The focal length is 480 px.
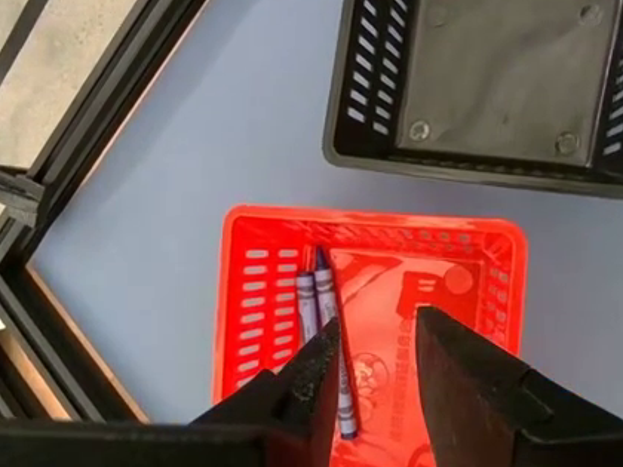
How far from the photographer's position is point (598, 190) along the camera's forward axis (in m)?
0.148

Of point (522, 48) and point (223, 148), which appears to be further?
point (223, 148)

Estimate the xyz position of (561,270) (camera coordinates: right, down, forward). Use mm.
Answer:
(106, 16, 200)

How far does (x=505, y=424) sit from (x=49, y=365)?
0.295m

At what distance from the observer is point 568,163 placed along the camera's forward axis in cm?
19.7

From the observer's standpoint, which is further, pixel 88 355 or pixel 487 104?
pixel 88 355

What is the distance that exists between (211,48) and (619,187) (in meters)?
0.210

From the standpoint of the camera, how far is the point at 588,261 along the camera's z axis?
0.196 m

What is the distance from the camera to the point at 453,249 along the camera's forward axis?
0.659 ft

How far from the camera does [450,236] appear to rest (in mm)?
177

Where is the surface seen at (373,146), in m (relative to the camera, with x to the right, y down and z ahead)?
(0.026, -0.037, 0.205)

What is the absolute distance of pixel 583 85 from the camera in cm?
19.5

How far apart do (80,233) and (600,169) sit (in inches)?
11.11

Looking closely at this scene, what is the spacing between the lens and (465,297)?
213mm

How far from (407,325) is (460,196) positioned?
64mm

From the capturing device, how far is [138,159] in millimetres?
284

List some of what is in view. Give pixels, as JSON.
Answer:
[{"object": "red tray", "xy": [494, 275]}]

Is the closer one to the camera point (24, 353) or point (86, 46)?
point (24, 353)
